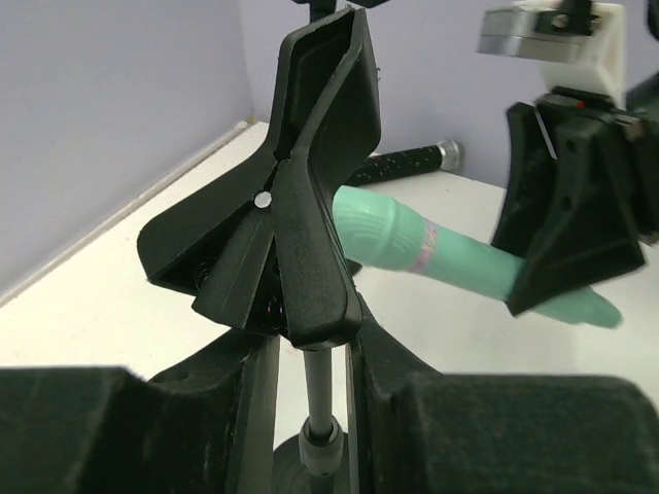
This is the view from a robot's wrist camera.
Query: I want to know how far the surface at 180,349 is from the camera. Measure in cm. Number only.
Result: 41.0
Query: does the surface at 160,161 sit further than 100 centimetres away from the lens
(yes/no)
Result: No.
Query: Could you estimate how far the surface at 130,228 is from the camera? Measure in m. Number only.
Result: 0.540
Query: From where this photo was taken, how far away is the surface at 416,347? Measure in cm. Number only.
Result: 41.7
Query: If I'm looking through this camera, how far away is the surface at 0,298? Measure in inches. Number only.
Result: 17.8
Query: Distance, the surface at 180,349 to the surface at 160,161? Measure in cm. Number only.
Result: 33.7
